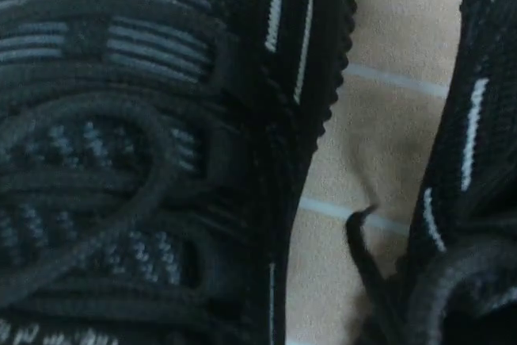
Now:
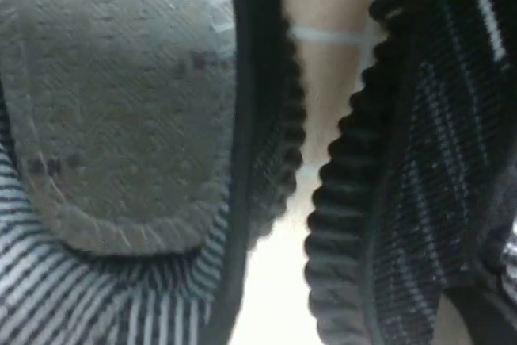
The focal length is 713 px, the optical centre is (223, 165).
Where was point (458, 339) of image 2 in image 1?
on the gripper
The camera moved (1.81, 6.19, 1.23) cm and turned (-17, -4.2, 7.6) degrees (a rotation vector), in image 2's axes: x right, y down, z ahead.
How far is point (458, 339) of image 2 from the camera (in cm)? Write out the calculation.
Match in image 1: it moves with the camera, so can't triangulate
Depth by eye: about 10.3 cm
